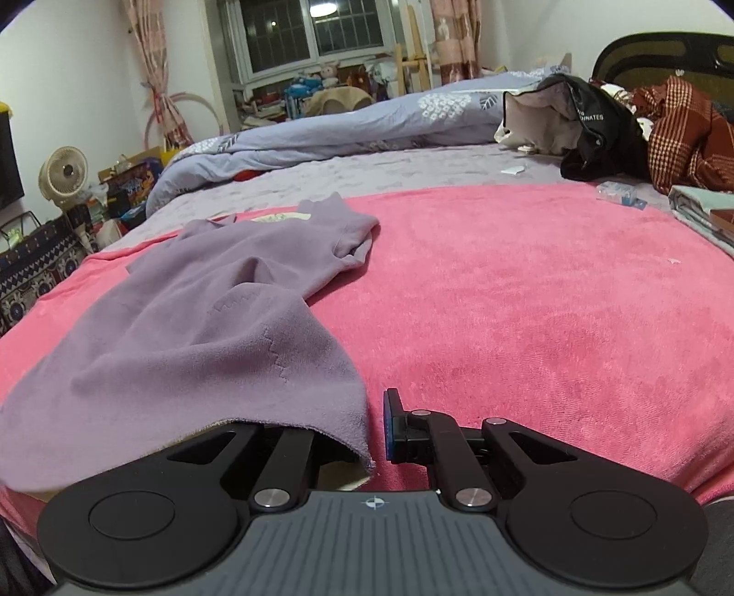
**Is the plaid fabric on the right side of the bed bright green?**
No, it's reddish-brown.

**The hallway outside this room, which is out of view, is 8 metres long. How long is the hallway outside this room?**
8 metres.

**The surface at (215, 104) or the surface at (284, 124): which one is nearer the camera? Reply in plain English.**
Between the surface at (215, 104) and the surface at (284, 124), the one that comes first in depth is the surface at (284, 124).

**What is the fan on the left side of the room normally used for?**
Moving air to cool people.

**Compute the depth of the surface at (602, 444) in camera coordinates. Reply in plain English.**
From where the picture was taken, the surface at (602, 444) is about 13.9 cm away.

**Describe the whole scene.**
A gripper with black jaws is at the edge of a bed in a cluttered room, with a mauve cloth draped by its left jaw over a pink cover. Farther back on the bed are a pale bluish duvet with white patterns and a pile of clothes. Behind it are a fan, a window with patterned curtains and a ledge full of assorted items.

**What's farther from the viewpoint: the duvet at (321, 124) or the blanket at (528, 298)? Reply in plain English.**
Of the pair the duvet at (321, 124) and the blanket at (528, 298), the one farther out is the duvet.

